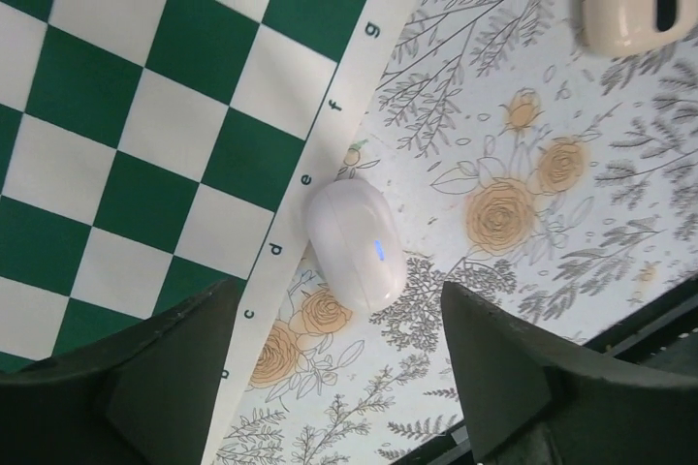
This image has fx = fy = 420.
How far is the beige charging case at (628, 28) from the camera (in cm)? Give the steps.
Real span ≈ 4.6 cm
Edge pixels: (585, 28), (691, 28)
Span in the image = 691 - 585 = 106 px
Distance = focal length × real span / span in the image = 420 × 4.6 / 106 = 18.2 cm
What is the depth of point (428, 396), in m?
0.251
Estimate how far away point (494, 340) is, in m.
0.097
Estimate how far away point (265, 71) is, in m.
0.182
